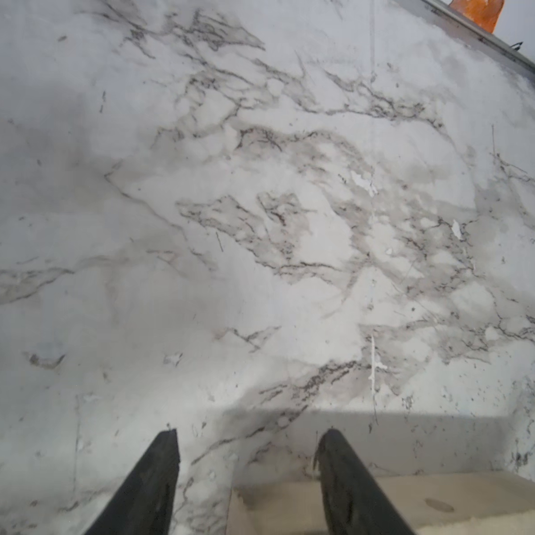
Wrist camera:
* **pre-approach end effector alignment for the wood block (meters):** 0.129 to the right; 0.083 down
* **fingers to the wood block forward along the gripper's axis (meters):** 0.026
